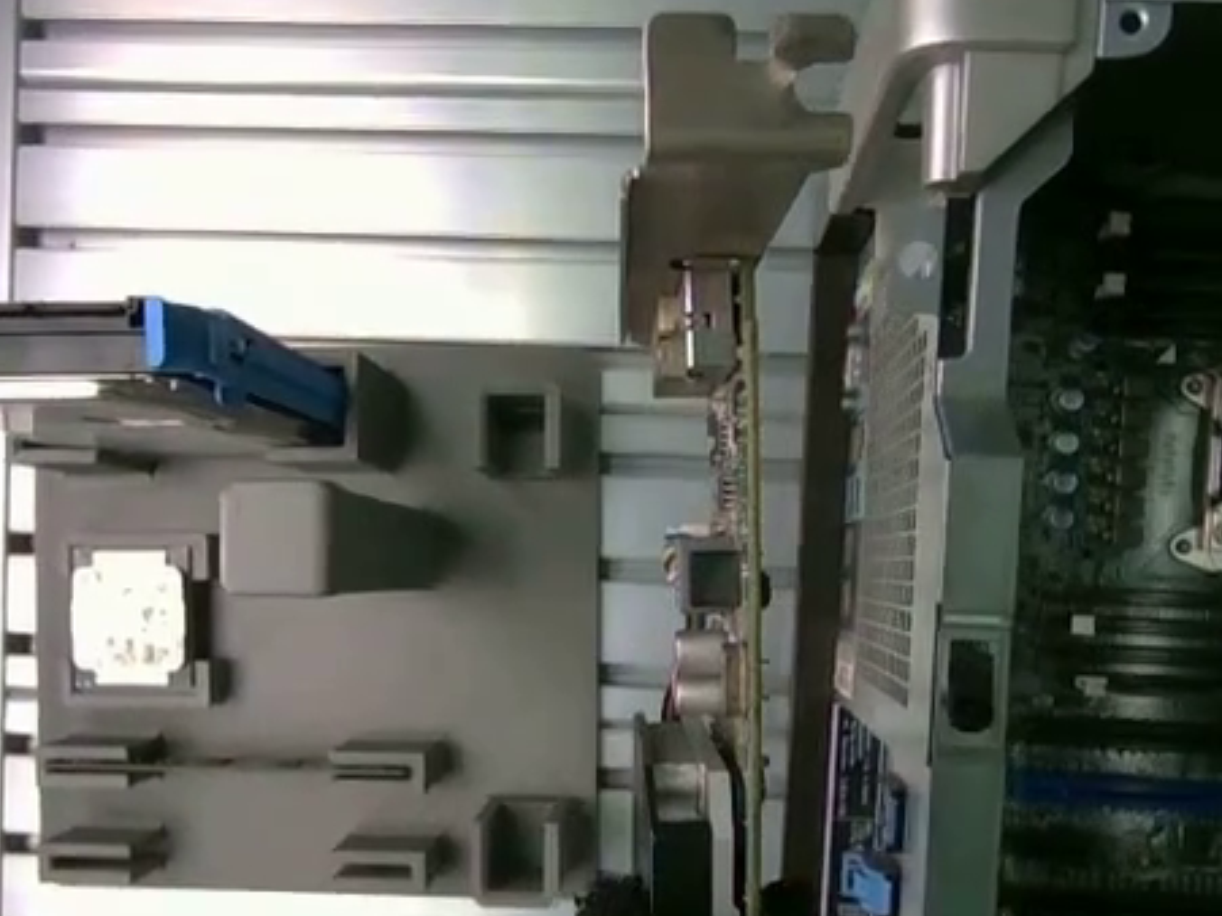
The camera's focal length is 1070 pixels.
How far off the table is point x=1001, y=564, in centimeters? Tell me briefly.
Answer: Its height is 16.3 centimetres.
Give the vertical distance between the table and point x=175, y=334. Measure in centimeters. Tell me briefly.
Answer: Its height is 16.0 centimetres.
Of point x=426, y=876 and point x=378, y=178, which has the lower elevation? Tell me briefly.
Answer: Point x=378, y=178 is lower.
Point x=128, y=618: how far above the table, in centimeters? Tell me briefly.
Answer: It's 2.0 centimetres up.
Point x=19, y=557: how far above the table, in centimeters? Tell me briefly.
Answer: It's 0.0 centimetres up.
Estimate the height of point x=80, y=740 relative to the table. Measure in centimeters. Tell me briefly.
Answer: Its height is 1.6 centimetres.
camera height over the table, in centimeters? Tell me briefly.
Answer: The camera is at 39.8 centimetres.
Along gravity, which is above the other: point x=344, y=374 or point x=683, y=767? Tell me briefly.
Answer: Point x=683, y=767 is higher.
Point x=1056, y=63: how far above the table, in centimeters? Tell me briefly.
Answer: It's 16.0 centimetres up.
